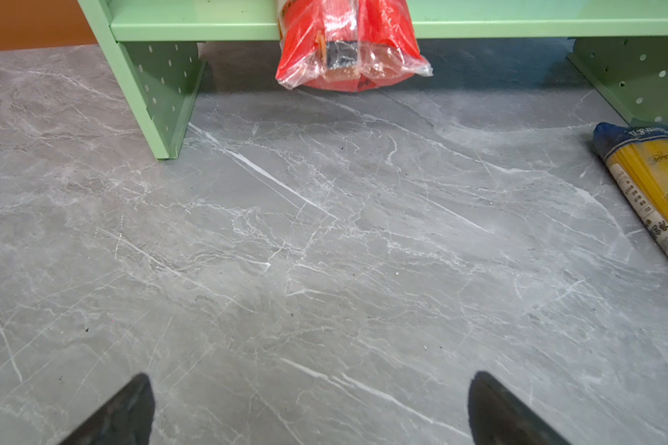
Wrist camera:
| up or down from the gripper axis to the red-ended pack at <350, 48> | up |
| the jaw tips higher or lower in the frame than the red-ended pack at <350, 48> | lower |
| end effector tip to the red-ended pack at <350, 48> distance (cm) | 13.8 |
